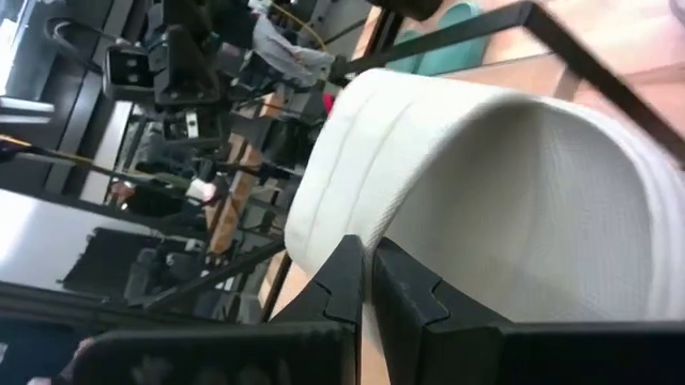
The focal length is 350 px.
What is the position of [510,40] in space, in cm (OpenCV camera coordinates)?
(18.9, -16.8, 38.8)

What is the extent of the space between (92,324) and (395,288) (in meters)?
0.642

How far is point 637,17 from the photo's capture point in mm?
274

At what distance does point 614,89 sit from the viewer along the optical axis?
15.1 cm

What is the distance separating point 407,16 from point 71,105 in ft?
12.362

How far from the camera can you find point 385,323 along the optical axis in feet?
0.274

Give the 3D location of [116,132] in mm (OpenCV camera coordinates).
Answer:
(-2237, -581, 3450)

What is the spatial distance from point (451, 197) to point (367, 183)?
45 millimetres

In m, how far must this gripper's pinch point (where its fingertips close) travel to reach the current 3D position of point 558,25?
0.110

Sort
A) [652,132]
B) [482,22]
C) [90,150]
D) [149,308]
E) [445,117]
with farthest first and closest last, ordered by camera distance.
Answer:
1. [90,150]
2. [149,308]
3. [652,132]
4. [482,22]
5. [445,117]

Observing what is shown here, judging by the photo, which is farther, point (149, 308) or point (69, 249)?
point (69, 249)

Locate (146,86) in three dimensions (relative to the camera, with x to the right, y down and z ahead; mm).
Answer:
(-199, -106, 354)

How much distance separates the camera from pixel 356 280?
7.6 centimetres

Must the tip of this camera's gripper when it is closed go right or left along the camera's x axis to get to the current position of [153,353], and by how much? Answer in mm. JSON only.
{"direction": "left", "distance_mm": 29}

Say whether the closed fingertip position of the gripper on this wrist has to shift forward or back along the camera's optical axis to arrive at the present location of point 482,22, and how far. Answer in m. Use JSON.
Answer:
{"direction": "forward", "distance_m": 0.035}

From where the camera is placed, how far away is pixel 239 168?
5.343ft

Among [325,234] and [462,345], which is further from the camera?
[325,234]

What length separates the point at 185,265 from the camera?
182.9 cm

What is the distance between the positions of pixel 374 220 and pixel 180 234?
2311mm

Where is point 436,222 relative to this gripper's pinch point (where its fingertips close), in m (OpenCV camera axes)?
(0.025, -0.006, 0.023)

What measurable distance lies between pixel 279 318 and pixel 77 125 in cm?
411.5

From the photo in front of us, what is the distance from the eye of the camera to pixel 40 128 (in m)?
3.127

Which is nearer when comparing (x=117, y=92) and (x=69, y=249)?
(x=117, y=92)

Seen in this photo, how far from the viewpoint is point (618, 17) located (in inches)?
11.31

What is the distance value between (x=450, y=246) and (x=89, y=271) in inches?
145.42

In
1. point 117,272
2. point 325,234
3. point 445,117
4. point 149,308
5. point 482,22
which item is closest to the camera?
point 445,117

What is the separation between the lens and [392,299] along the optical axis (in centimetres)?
7.6
